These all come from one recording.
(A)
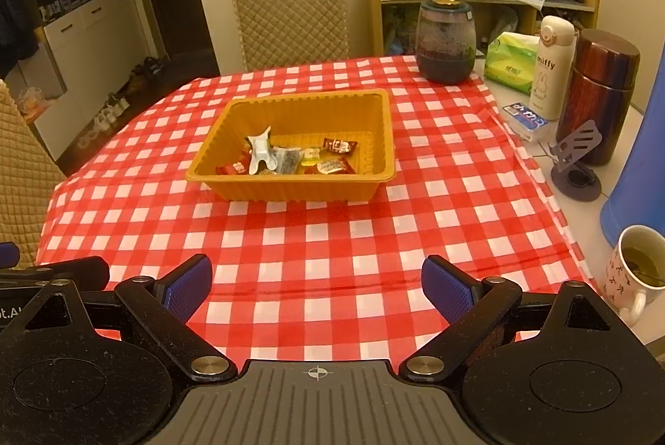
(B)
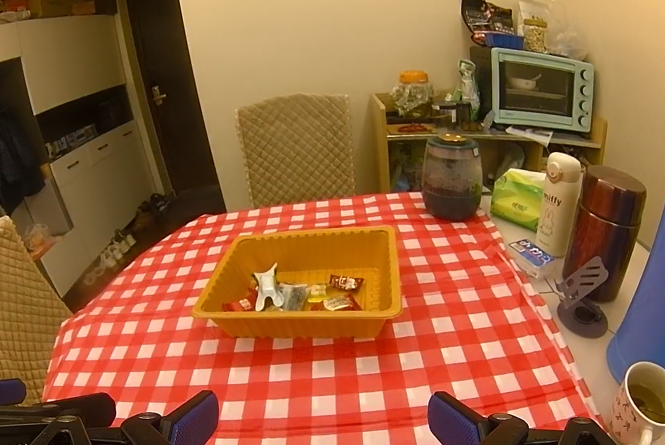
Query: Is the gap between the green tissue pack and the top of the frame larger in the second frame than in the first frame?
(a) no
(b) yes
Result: b
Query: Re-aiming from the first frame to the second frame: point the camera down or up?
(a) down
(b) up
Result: b
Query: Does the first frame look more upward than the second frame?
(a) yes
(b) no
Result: b
